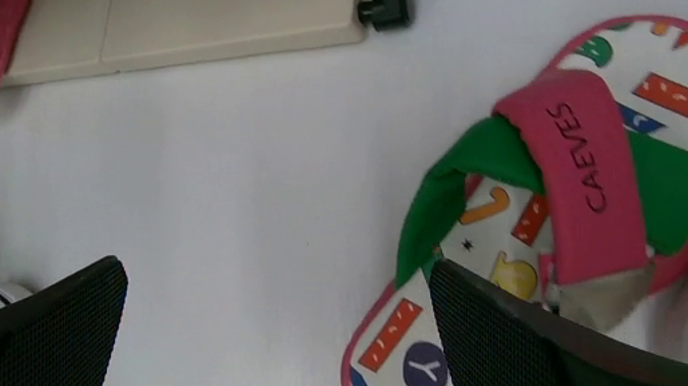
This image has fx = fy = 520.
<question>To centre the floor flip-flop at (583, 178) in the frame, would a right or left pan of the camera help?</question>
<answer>right</answer>
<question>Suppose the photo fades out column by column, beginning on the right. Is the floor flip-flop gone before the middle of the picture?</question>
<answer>yes</answer>
